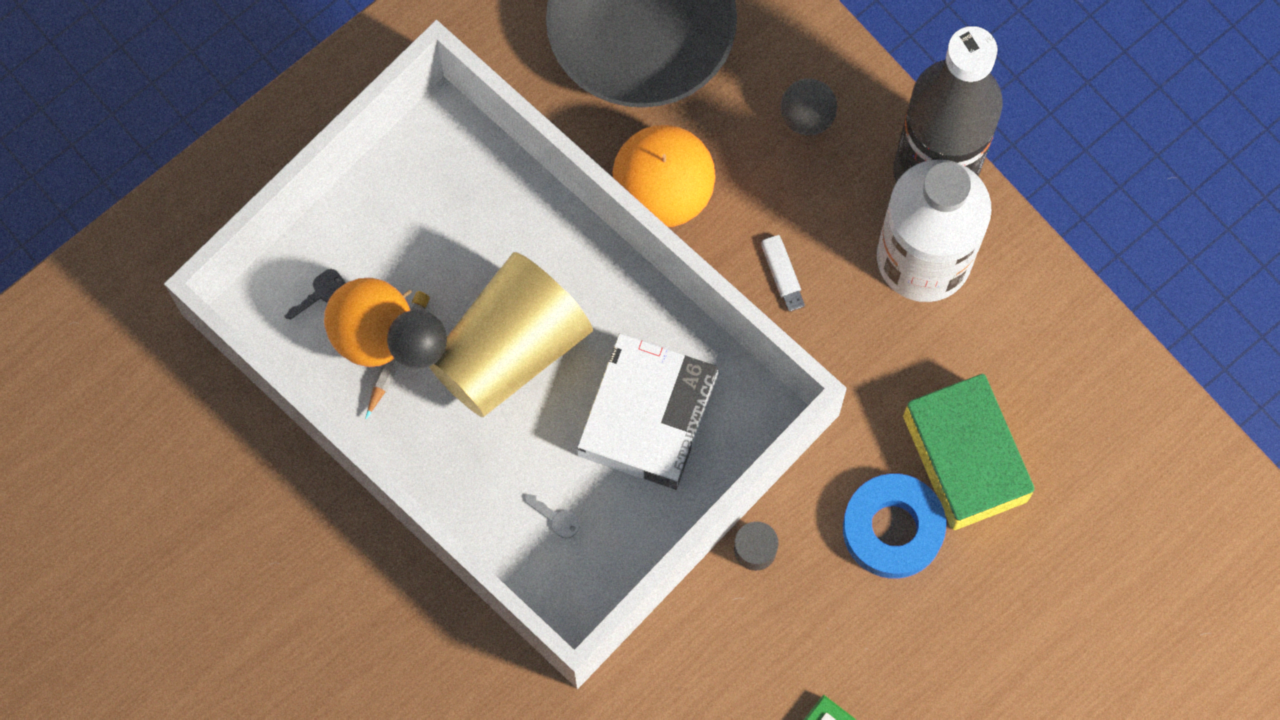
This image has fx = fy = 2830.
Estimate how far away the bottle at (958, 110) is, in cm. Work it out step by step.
Physical size ≈ 5.9 cm
Edges: (910, 98), (997, 120)
Size in the image = √((997 - 910)² + (120 - 98)²) = 90 px
Distance = focal length × physical size / size in the image = 2830 × 5.9 / 90 = 185.5 cm
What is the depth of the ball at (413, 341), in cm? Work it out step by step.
Physical size ≈ 3.9 cm
Edges: (396, 360), (437, 318)
Size in the image = √((437 - 396)² + (360 - 318)²) = 59 px
Distance = focal length × physical size / size in the image = 2830 × 3.9 / 59 = 187.1 cm
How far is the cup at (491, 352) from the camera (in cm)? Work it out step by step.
Physical size ≈ 10.2 cm
Edges: (451, 392), (559, 285)
Size in the image = √((559 - 451)² + (392 - 285)²) = 152 px
Distance = focal length × physical size / size in the image = 2830 × 10.2 / 152 = 189.9 cm
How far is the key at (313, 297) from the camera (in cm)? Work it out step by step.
Physical size ≈ 3.9 cm
Edges: (299, 313), (338, 272)
Size in the image = √((338 - 299)² + (313 - 272)²) = 57 px
Distance = focal length × physical size / size in the image = 2830 × 3.9 / 57 = 193.6 cm
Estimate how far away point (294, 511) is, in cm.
192.7
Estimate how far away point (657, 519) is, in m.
1.922
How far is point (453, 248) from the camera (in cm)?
197.2
